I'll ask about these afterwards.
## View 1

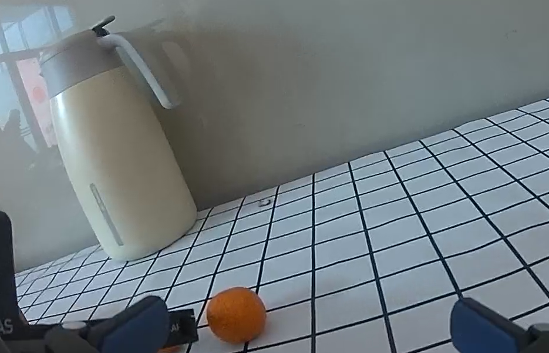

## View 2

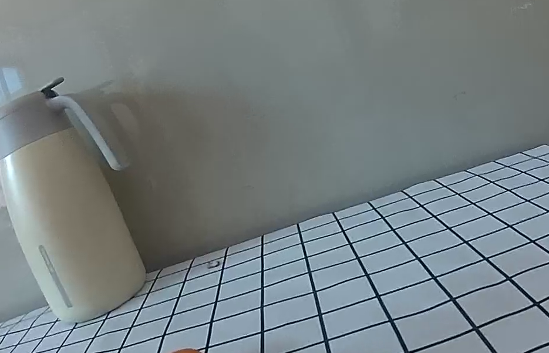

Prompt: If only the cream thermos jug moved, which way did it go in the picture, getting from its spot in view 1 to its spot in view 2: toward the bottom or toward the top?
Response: toward the bottom

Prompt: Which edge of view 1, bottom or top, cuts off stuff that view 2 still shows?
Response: top

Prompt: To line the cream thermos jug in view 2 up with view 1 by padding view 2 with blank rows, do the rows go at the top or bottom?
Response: bottom

